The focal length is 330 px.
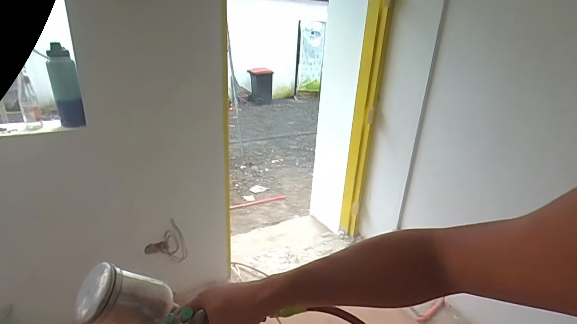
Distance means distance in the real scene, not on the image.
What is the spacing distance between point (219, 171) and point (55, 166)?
2.532 feet

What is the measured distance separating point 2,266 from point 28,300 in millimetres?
177

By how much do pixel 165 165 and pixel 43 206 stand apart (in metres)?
0.558

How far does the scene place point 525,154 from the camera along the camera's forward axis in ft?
3.940

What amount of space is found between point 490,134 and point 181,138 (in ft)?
4.575

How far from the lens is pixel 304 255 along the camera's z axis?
2.037 meters

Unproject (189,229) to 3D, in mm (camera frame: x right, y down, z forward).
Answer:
(-572, 394, 1914)

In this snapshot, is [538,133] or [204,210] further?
[204,210]

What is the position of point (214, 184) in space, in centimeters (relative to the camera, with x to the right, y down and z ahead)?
(-43.4, 13.2, 192.6)

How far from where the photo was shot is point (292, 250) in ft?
6.752

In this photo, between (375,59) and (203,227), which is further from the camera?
(375,59)

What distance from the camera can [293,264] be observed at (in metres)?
1.955

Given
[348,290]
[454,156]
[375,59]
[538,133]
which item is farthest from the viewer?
[375,59]

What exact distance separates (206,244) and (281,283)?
1.621 m

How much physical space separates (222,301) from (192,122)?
137.7 cm

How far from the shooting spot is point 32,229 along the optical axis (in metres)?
1.423

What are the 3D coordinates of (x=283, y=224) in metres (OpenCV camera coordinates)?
(-0.038, 0.505, 2.650)

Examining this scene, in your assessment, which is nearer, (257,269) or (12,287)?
(12,287)

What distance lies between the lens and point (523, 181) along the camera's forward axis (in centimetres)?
130.9

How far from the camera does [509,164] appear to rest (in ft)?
4.057

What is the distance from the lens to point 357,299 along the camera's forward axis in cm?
42.4

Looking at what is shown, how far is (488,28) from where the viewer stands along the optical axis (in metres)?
0.759

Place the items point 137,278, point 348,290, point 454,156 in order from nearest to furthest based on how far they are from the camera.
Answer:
point 348,290 → point 137,278 → point 454,156
